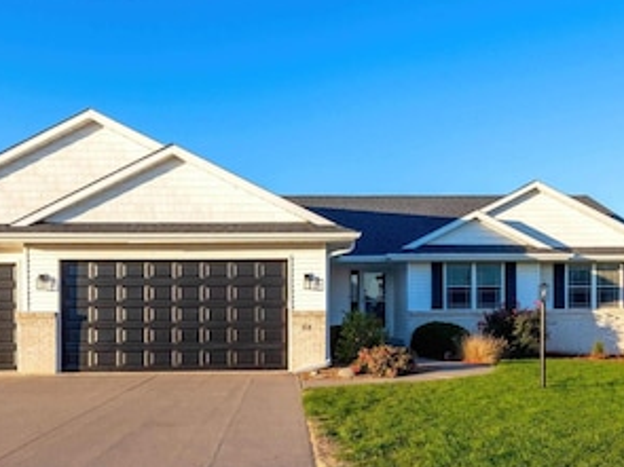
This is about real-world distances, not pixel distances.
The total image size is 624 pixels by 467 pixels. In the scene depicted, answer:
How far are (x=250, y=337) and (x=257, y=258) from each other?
188 cm

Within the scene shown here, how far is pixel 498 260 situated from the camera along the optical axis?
18452 mm

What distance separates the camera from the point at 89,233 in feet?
45.3

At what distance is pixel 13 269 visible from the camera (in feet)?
48.1

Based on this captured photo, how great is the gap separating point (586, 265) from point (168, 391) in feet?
47.0

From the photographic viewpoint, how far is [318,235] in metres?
13.9

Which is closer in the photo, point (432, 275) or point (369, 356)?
point (369, 356)

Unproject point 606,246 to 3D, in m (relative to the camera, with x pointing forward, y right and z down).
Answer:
(19.39, 9.52, 0.47)

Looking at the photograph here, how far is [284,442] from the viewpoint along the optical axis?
22.8 feet

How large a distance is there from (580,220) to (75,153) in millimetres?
15811

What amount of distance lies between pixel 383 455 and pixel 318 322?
7.85m

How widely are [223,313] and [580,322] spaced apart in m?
11.7

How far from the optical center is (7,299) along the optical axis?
14536 mm

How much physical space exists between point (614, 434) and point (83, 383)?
9961mm

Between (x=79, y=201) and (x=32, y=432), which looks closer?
(x=32, y=432)

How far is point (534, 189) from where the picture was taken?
20024mm

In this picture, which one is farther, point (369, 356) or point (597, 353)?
point (597, 353)

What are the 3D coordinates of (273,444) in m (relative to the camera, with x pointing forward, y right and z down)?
(6.85, -0.46, 2.52)

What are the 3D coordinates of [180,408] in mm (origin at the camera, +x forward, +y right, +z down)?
(9192, -2084, 2798)

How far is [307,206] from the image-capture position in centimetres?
2279

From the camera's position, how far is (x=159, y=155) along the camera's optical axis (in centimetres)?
1488

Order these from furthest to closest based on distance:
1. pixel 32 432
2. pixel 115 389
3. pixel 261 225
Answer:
pixel 261 225 > pixel 115 389 > pixel 32 432

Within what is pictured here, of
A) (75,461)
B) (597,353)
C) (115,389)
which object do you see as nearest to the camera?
(75,461)
